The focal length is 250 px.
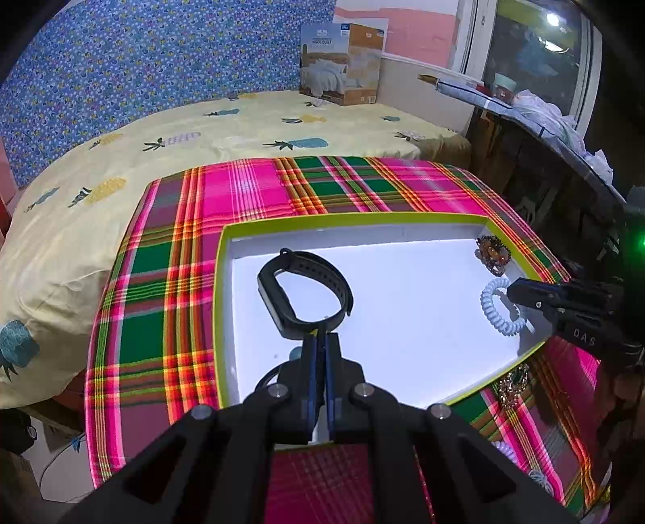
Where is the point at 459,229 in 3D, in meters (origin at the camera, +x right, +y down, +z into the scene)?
(0.151, -0.051, 0.233)

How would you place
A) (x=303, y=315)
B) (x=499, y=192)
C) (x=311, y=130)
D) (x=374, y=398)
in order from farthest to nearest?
1. (x=499, y=192)
2. (x=311, y=130)
3. (x=303, y=315)
4. (x=374, y=398)

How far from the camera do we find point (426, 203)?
0.964 feet

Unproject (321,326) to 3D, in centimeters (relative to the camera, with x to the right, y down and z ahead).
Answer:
(0.1, 2.8, 14.0)

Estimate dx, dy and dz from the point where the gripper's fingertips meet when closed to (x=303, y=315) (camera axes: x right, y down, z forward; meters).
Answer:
(-0.010, -0.009, 0.032)

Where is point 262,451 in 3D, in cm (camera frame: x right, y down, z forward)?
(-1.4, 4.2, 4.8)

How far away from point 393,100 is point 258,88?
0.790m

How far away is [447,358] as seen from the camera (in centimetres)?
14.9

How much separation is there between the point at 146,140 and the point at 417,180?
0.859m

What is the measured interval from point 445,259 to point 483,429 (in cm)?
15.8

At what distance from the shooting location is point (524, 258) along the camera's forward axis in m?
0.190

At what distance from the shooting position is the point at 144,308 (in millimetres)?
149

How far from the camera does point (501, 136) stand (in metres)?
0.672

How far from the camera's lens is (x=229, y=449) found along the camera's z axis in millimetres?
46

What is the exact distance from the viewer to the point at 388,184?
0.308m

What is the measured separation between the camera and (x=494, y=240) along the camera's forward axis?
0.212 m

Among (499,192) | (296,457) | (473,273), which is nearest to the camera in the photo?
(296,457)

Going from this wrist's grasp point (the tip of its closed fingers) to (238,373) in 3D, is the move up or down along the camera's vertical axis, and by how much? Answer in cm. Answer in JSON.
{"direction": "down", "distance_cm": 2.1}

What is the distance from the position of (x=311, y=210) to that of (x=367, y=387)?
0.677ft

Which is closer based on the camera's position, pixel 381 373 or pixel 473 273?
pixel 381 373

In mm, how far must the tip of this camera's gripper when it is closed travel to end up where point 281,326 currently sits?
27

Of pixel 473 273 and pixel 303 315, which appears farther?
pixel 473 273

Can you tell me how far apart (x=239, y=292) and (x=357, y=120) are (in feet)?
3.220

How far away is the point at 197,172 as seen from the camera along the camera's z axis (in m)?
0.284

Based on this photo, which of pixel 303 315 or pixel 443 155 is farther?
pixel 443 155

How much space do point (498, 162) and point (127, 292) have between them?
1398mm

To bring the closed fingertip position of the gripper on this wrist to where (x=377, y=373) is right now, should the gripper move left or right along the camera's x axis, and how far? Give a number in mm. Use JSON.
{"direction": "right", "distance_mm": 35}
